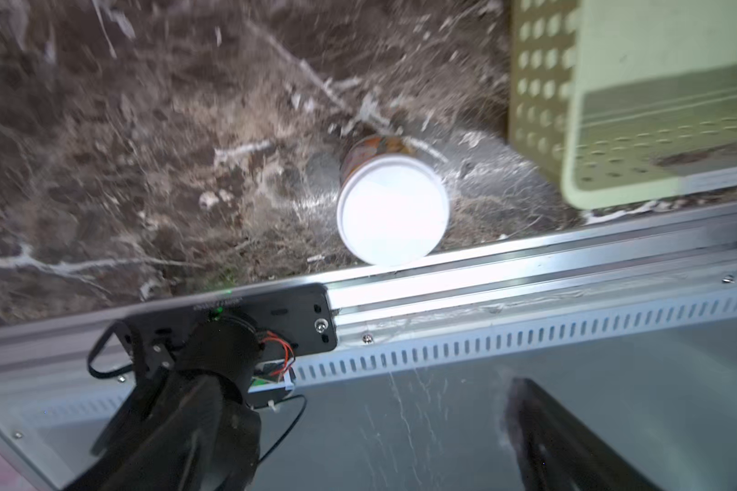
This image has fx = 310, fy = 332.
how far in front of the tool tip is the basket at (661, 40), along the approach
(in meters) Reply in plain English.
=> Measured along the approach axis, the fingertips are short of the basket at (661, 40) by 0.182 meters.
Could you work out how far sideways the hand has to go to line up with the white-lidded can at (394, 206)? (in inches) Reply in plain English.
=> The off-center distance of the white-lidded can at (394, 206) from the gripper centerline is 0.7 inches right.
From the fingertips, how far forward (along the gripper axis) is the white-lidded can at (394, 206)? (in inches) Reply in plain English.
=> The white-lidded can at (394, 206) lies ahead of the gripper tips, along the gripper axis, by 3.9 inches.
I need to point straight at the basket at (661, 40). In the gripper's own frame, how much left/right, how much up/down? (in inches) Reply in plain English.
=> The sideways and vertical offset from the gripper's axis to the basket at (661, 40) is 8.2 inches right and 3.8 inches up.
